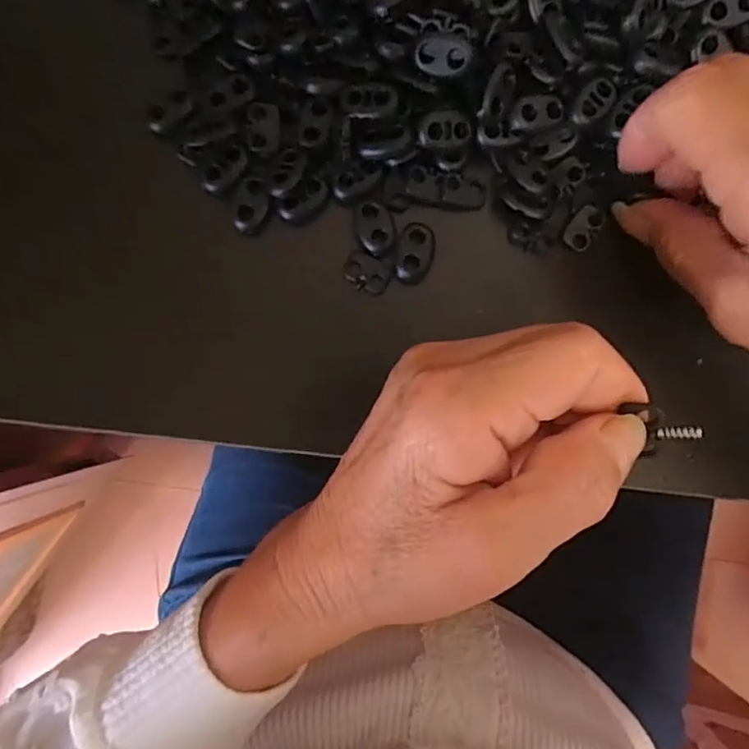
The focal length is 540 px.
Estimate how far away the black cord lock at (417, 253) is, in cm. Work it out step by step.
Opposite edges: (418, 222), (410, 285)
Physical size ≈ 2.4 cm
Size in pixels = √((418 − 410)² + (285 − 222)²) = 64 px
Depth = focal length × physical size / size in pixels = 540 × 2.4 / 64 = 20.2 cm
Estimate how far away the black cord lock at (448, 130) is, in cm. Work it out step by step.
Opposite edges: (418, 130), (471, 130)
Physical size ≈ 2.0 cm
Size in pixels = 471 − 418 = 53 px
Depth = focal length × physical size / size in pixels = 540 × 2.0 / 53 = 20.4 cm
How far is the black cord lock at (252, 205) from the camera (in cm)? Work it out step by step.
Opposite edges: (252, 176), (252, 235)
Physical size ≈ 2.3 cm
Size in pixels = 235 − 176 = 59 px
Depth = focal length × physical size / size in pixels = 540 × 2.3 / 59 = 21.1 cm
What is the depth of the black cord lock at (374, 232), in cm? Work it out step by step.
Opposite edges: (375, 201), (375, 257)
Physical size ≈ 2.1 cm
Size in pixels = 257 − 201 = 56 px
Depth = focal length × physical size / size in pixels = 540 × 2.1 / 56 = 20.2 cm
